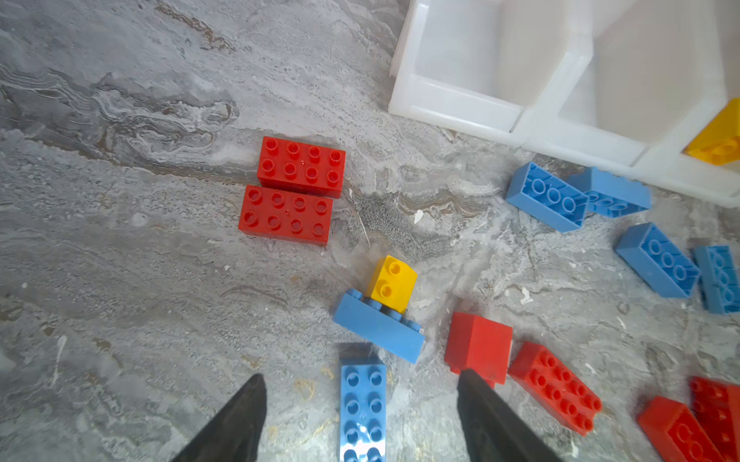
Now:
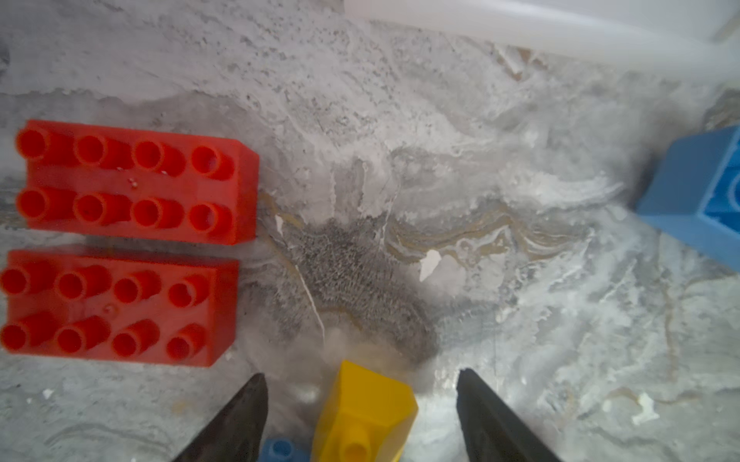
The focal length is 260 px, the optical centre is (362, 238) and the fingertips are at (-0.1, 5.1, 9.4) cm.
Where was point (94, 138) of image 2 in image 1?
[294, 144]
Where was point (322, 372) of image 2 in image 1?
[368, 265]
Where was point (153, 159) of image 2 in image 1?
[315, 154]
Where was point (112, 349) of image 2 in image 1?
[289, 229]
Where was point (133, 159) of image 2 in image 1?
[308, 154]
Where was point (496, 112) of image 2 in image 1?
[443, 154]
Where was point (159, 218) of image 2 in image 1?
[315, 176]
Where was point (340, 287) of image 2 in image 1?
[377, 223]
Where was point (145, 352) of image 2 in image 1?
[302, 232]
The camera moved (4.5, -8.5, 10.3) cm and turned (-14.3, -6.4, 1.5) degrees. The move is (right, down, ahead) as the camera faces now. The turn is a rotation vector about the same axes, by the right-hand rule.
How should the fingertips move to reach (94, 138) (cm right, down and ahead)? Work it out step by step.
In image 1: (294, 144)
Lens distortion: small
With the camera's turn undone = (294, 144) rotated by (14.3, 6.4, -1.5) degrees = (314, 67)
Parallax in x = 314 - 94 = 220 px
Pixels from centre = 314 - 362 = -48 px
Depth = (focal length * move right - pixels from centre * move ahead) / parallax = (260 * 4.5 - (-48) * 10.3) / 220 = (1170 - (-494.4)) / 220 = 1664.4 / 220 = 7.6 cm
Right of the camera ~ -7.9 cm
Down from the camera ~ -2.7 cm
Offset = (right, down, depth) - fingertips = (-7.9, -2.7, 7.6) - (-0.1, 5.1, 9.4) = (-7.8, -7.8, -1.8) cm
If I closed now, would that point be between the fingertips? no
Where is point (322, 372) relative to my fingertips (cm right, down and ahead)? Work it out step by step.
In image 1: (368, 265)
Lens distortion: small
With the camera's turn undone = (368, 265) rotated by (14.3, 6.4, -1.5) degrees = (397, 199)
Parallax in y = 199 - 372 = -173 px
Pixels from centre = 199 - 238 = -39 px
Depth = (focal length * move down - pixels from centre * move ahead) / parallax = (260 * (-8.5) - (-39) * 10.3) / (-173) = (-2210 - (-401.7)) / (-173) = -1808.3 / (-173) = 10.5 cm
Right of the camera ~ -1.6 cm
Down from the camera ~ 5.1 cm
Offset = (right, down, depth) - fingertips = (-1.6, 5.1, 10.5) - (-0.1, 5.1, 9.4) = (-1.5, 0.0, 1.1) cm
If I closed now, would that point be between the fingertips? maybe
